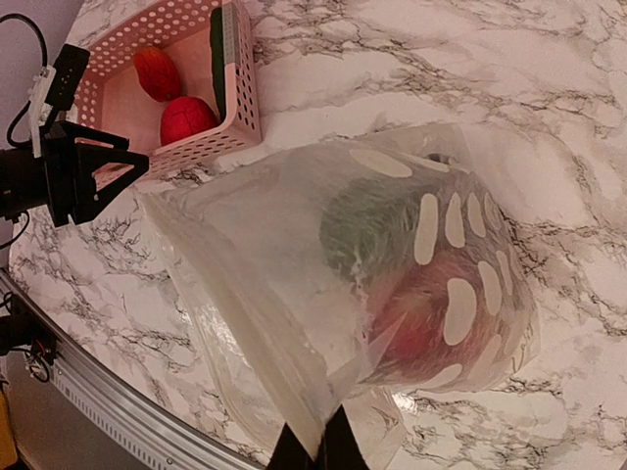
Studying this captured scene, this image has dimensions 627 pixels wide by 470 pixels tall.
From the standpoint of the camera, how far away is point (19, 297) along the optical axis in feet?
1.704

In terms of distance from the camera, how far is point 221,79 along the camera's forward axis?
322mm

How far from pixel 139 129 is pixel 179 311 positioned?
249 millimetres

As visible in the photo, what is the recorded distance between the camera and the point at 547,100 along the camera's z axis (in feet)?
0.861

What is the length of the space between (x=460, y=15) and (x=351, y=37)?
0.127 m

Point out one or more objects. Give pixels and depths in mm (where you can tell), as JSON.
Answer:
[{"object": "basket", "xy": [239, 88], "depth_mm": 297}, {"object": "zipper", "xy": [231, 313]}]

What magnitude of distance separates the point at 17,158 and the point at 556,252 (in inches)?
19.26

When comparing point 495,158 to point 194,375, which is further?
point 194,375

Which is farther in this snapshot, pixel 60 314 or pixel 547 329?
pixel 60 314

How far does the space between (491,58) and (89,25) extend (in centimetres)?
68.8

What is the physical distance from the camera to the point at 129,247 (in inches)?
16.17

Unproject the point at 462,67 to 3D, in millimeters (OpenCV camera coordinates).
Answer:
(160, -168, 290)

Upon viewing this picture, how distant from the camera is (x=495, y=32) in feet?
0.911

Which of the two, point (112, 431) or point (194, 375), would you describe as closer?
point (194, 375)

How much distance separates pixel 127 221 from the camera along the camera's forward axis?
0.413 m

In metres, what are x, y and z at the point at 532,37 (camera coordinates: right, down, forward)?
(0.244, -0.209, 0.264)

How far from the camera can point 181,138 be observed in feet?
1.036

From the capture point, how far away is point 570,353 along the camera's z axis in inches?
9.83
